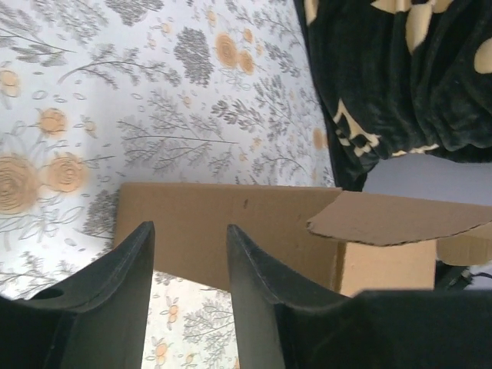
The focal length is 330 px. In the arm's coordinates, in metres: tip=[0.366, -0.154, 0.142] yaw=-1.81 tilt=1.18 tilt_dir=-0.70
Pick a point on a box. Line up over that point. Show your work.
Box: pixel (350, 228)
Going straight down, the gripper lands at: (59, 226)
Error right in the image ≈ 0.020 m
Error up in the image ≈ 0.001 m
Image right, in the arm's axes = (cos(yaw), sin(yaw)) = (cos(-1.81), sin(-1.81)) = (-0.237, -0.972)
Image up, in the arm's axes = (-sin(yaw), cos(yaw)) = (0.972, -0.237)
Move = error right * image right + error up * image up = 0.020 * (-0.237, -0.972) + 0.001 * (0.972, -0.237) = (-0.004, -0.020) m
Goal = tip + move = (0.366, -0.154) + (-0.004, -0.020) = (0.362, -0.174) m
Length of the move = sqrt((-0.004)^2 + (-0.020)^2) = 0.02040 m
Lined up before moving (within 0.02 m)? 0.02040 >= 0.02, so no
